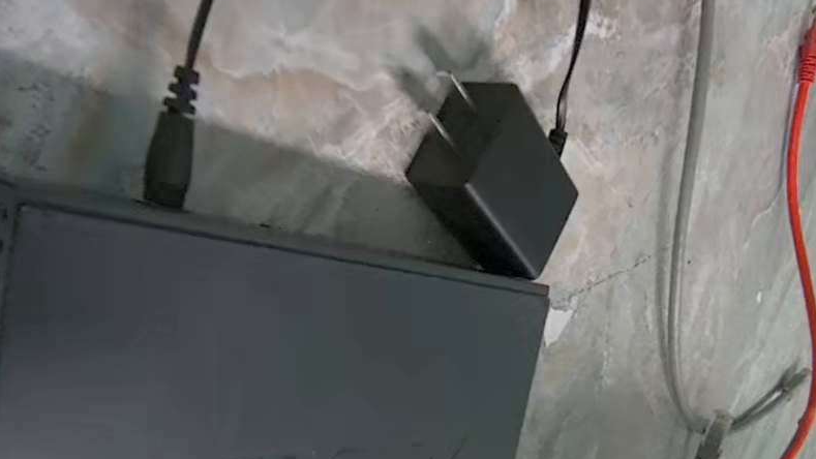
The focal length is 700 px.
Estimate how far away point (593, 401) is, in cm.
32.6
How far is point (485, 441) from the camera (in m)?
0.223
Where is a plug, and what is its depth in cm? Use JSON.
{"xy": [488, 174], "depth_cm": 19.7}
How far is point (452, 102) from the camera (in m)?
0.211
